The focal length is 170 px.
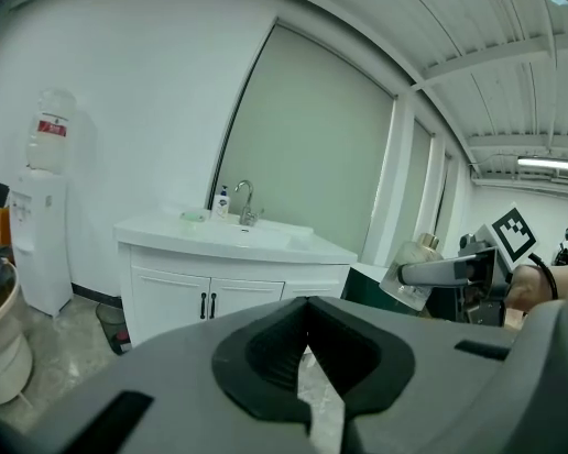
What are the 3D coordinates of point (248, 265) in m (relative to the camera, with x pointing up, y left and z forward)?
(-0.147, 0.137, 0.629)

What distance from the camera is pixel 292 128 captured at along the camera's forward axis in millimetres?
1198

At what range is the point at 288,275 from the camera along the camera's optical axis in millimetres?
698

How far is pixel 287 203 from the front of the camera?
4.322 ft

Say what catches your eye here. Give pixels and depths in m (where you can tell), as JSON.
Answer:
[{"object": "sink counter", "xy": [224, 235], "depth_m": 0.925}, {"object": "water dispenser", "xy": [42, 221]}]

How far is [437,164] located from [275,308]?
3.02 m

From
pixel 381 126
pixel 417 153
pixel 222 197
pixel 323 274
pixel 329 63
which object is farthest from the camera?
pixel 417 153

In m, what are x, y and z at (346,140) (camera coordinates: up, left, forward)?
(0.826, -0.577, 1.380)

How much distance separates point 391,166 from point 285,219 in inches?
51.92

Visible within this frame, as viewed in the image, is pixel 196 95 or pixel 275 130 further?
pixel 275 130

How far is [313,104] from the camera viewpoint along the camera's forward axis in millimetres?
1205

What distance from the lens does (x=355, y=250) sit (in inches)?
65.95

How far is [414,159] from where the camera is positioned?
176.0cm

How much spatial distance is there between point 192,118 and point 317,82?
3.664ft

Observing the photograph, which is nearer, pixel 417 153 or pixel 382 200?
pixel 382 200

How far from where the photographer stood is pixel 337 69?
119.0cm

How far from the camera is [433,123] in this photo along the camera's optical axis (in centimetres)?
160.4

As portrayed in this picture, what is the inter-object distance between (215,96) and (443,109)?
2.74m
